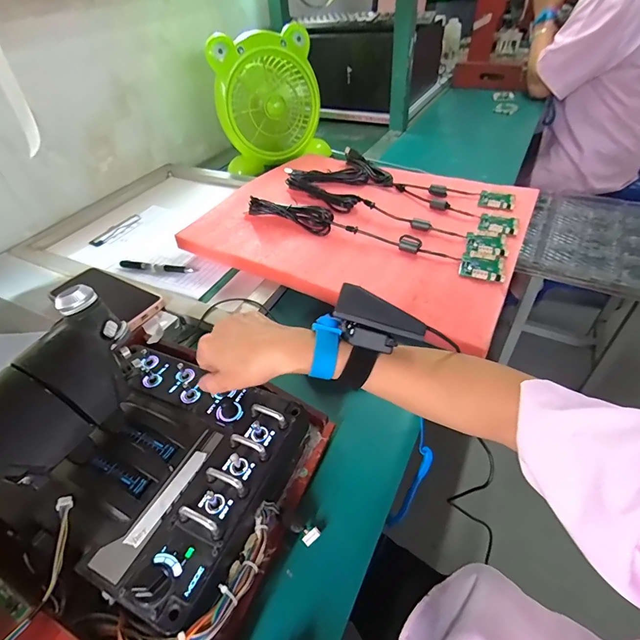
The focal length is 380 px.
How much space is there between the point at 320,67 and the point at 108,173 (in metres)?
0.742

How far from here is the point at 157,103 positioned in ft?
2.895

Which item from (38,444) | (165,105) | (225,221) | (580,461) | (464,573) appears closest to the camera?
(580,461)

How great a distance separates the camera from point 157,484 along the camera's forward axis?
0.302 metres

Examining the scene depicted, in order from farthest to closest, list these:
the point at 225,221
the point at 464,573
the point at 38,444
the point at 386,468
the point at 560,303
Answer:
the point at 560,303, the point at 225,221, the point at 464,573, the point at 386,468, the point at 38,444

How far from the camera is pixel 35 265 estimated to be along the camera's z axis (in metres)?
0.632

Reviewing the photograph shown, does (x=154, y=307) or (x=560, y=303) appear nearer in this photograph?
(x=154, y=307)

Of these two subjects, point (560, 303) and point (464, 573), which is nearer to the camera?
point (464, 573)

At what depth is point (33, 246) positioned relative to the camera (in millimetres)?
696

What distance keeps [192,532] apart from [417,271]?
16.72 inches

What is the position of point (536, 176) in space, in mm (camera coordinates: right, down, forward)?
(786, -522, 1370)

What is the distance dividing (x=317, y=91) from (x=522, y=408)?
0.863 meters

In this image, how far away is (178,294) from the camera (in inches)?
22.17

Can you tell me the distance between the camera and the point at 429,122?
1040mm

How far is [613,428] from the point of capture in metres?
0.234

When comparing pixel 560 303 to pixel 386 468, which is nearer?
pixel 386 468

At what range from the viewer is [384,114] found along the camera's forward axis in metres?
1.060

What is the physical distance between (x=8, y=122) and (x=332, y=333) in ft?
2.316

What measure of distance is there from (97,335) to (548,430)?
1.176 ft

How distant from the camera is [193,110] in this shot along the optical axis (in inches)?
39.09

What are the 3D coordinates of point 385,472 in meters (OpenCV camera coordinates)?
(0.066, 0.153, 0.379)

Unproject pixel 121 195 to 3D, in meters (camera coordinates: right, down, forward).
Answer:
(-0.448, -0.280, 0.851)

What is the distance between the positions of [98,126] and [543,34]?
1285mm
